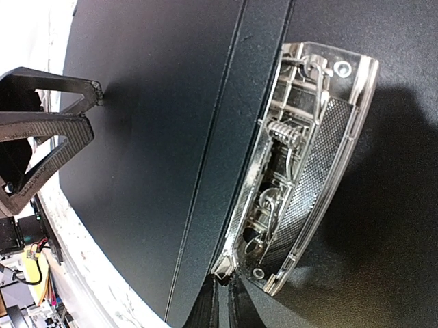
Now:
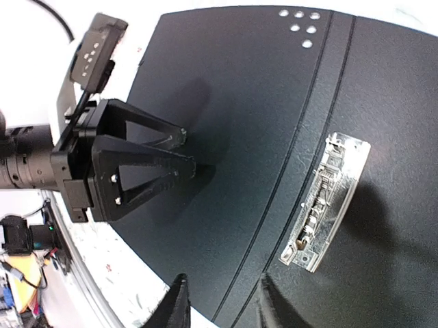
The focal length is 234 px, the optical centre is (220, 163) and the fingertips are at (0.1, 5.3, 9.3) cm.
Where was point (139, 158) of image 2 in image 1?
[15, 128]
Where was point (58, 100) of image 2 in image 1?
out of view
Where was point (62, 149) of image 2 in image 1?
out of view
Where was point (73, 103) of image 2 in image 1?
out of view
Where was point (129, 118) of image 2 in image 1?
[30, 85]
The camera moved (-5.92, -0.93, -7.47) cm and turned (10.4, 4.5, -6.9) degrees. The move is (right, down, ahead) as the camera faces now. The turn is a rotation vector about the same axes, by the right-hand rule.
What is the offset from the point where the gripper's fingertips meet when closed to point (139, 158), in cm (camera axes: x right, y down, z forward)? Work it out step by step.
Same point in image 1: (15, 128)
Lens distortion: too large to triangulate
Depth by eye ≈ 15.1 cm
Right of the camera ≈ -5.4 cm
Down from the camera ≈ -0.3 cm
Offset = (right, down, depth) - fingertips = (-5.4, -0.3, 15.1) - (0.1, 5.3, 9.3) = (-5.5, -5.6, 5.8) cm
Between the fingers? no
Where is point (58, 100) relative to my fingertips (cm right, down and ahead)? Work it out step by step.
Same point in image 1: out of view, so can't triangulate
Depth by eye ≈ 12.4 cm
Right of the camera ≈ -10.6 cm
Down from the camera ≈ -4.1 cm
Offset = (right, down, depth) - fingertips = (-10.6, -4.1, 12.4) - (0.1, 5.3, 9.3) = (-10.7, -9.4, 3.1) cm
Between the fingers? no
